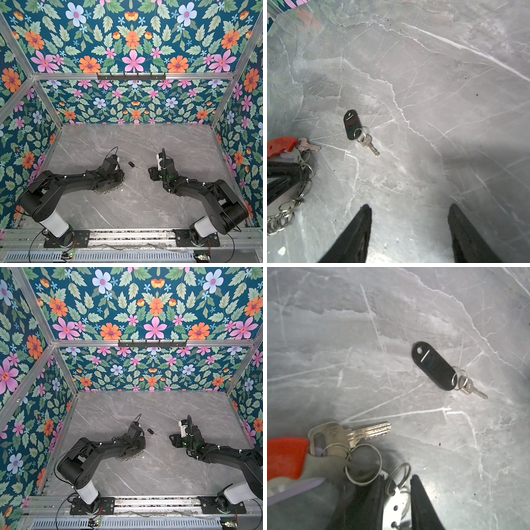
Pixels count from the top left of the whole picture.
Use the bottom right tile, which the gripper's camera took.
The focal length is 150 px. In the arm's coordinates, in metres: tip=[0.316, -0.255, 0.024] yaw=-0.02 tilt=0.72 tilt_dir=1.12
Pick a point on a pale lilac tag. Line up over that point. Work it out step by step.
Pale lilac tag: pixel (287, 492)
Where the gripper would land: (390, 479)
Gap right in the image ≈ -0.060 m
Gap up in the image ≈ 0.001 m
Image right, in the arm's axes = (cos(yaw), sin(yaw)) = (cos(-0.02), sin(-0.02)) = (1.000, -0.020)
Image up, in the arm's axes = (-sin(yaw), cos(yaw)) = (0.020, 1.000)
Move = gap right × image right + gap up × image up = -0.060 × (1.000, -0.020) + 0.001 × (0.020, 1.000) = (-0.060, 0.002) m
Goal = tip + move = (0.316, -0.255) + (-0.060, 0.002) = (0.256, -0.253) m
Distance to move = √((-0.060)² + 0.002²) = 0.060 m
Lined up already (within 0.02 m)? 0.060 ≥ 0.02, so no
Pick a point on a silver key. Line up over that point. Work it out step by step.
Silver key: pixel (351, 433)
Where the gripper would land: (390, 479)
Gap right in the image ≈ -0.029 m
Gap up in the image ≈ 0.030 m
Image right, in the arm's axes = (cos(yaw), sin(yaw)) = (cos(-0.02), sin(-0.02)) = (1.000, -0.020)
Image up, in the arm's axes = (-sin(yaw), cos(yaw)) = (0.020, 1.000)
Move = gap right × image right + gap up × image up = -0.029 × (1.000, -0.020) + 0.030 × (0.020, 1.000) = (-0.028, 0.031) m
Goal = tip + move = (0.316, -0.255) + (-0.028, 0.031) = (0.288, -0.224) m
Distance to move = √((-0.028)² + 0.031²) = 0.042 m
Lined up already (within 0.02 m)? 0.042 ≥ 0.02, so no
